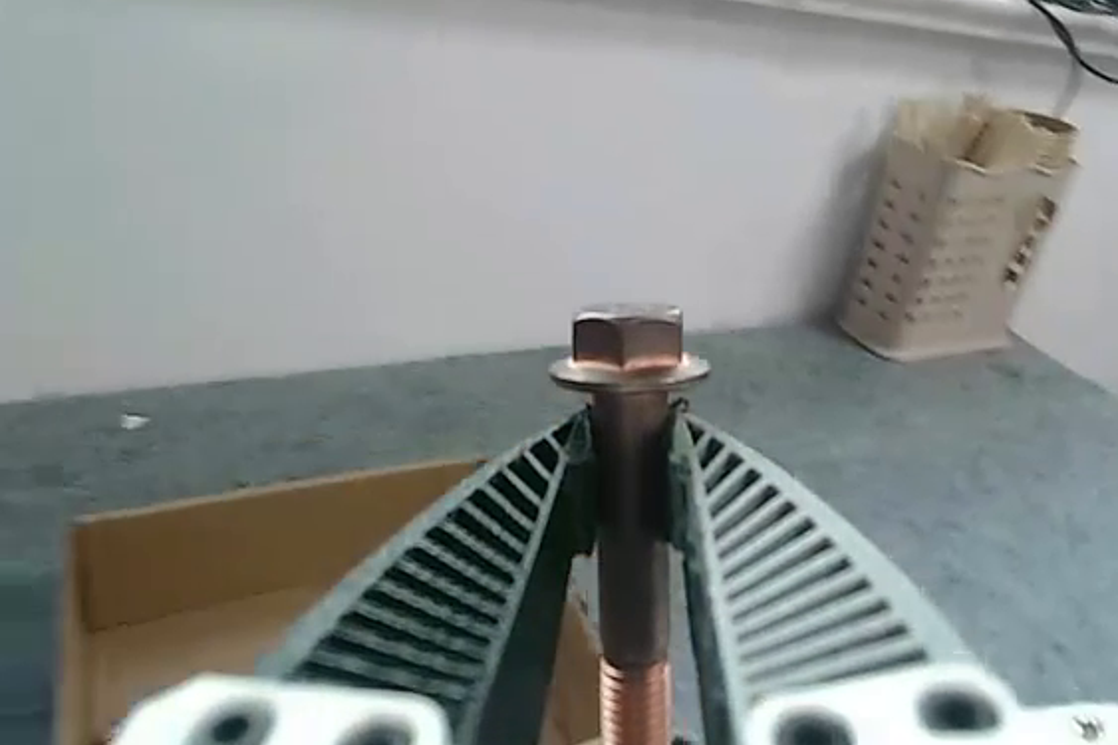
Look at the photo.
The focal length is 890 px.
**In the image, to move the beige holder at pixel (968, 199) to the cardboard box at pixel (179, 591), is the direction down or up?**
Down

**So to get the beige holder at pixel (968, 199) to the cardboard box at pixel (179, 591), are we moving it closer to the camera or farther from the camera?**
Closer

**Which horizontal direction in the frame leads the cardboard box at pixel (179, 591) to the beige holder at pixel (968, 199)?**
Right

